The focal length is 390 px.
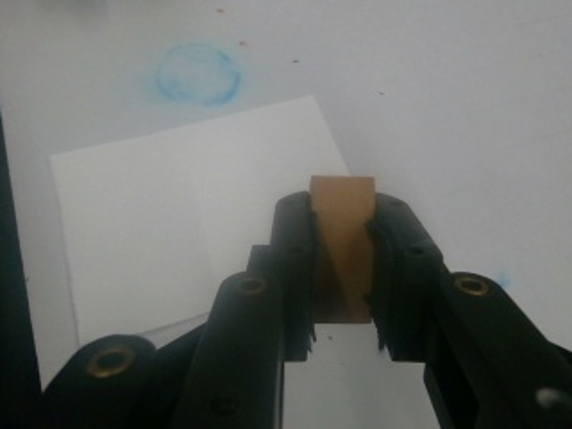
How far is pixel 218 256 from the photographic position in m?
0.197

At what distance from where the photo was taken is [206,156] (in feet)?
0.707

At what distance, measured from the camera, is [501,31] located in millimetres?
274

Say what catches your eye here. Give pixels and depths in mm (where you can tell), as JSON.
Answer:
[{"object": "paper sheet", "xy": [188, 206], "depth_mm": 205}, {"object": "blue ring", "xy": [199, 74]}, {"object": "small brown block", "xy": [340, 192], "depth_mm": 93}]

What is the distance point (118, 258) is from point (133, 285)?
0.050ft

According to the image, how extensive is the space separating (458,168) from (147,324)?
192 mm

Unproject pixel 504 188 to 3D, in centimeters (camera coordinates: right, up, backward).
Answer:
(13.3, 1.6, -22.9)

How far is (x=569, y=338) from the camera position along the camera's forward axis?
20.1cm

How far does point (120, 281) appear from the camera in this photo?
18.9 cm

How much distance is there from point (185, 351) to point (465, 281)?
53 millimetres

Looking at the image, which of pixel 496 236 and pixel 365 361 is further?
pixel 496 236

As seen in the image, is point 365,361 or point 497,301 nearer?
point 497,301

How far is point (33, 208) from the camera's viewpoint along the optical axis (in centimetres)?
19.7

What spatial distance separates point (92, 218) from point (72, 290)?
3.5 centimetres

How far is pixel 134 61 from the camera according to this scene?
0.232 m

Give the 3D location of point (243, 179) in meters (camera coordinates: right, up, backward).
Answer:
(-0.022, 0.019, -0.213)

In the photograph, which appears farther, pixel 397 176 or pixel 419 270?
pixel 397 176

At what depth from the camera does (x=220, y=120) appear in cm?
22.4
